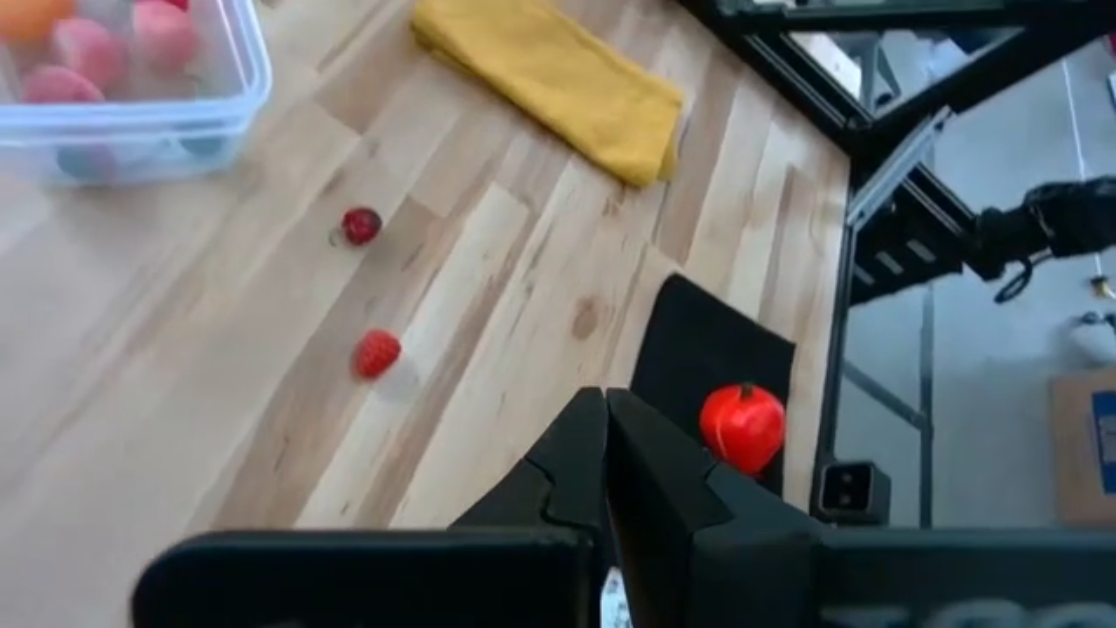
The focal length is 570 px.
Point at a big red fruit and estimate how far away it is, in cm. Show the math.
Pixel: (741, 410)
Endpoints: (707, 401), (779, 447)
Size in pixels = sqrt((779 - 707)^2 + (447 - 401)^2) = 85 px
True size ≈ 5.9 cm
Distance = focal length * true size / size in pixels = 570 * 5.9 / 85 = 39.6 cm
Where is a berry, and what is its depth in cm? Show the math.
Pixel: (377, 348)
Endpoints: (356, 372), (393, 335)
Size in pixels = sqrt((393 - 356)^2 + (372 - 335)^2) = 52 px
True size ≈ 2.9 cm
Distance = focal length * true size / size in pixels = 570 * 2.9 / 52 = 31.8 cm
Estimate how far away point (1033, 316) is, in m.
3.01
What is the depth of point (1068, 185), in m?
0.69
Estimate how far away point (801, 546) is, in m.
0.04
